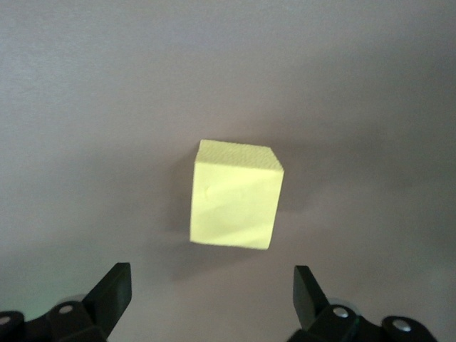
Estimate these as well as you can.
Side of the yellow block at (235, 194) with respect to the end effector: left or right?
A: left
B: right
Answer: B
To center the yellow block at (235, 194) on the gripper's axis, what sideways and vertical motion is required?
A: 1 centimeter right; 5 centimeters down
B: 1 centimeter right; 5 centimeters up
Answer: B
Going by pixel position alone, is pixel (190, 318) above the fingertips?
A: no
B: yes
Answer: A
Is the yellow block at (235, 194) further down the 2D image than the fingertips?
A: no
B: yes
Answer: A
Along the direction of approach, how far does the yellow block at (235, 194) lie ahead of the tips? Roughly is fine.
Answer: 3 centimeters.
